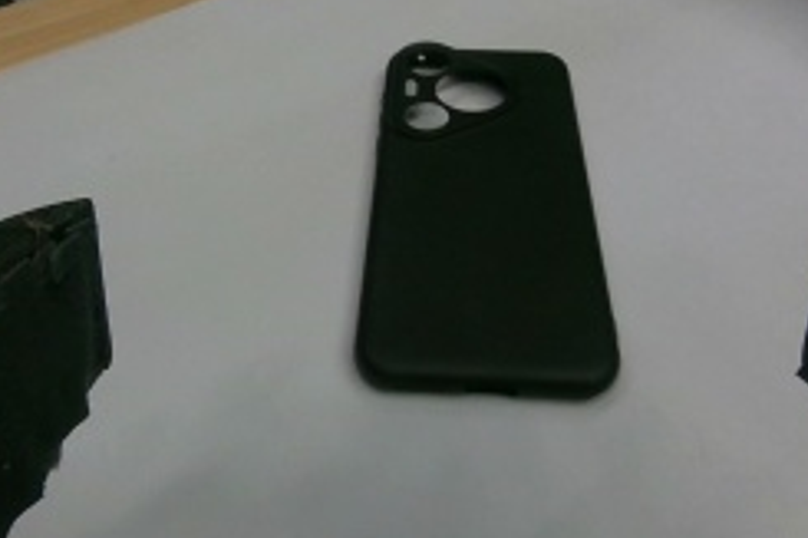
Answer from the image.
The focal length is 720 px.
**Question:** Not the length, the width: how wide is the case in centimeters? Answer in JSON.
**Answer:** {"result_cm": 8}

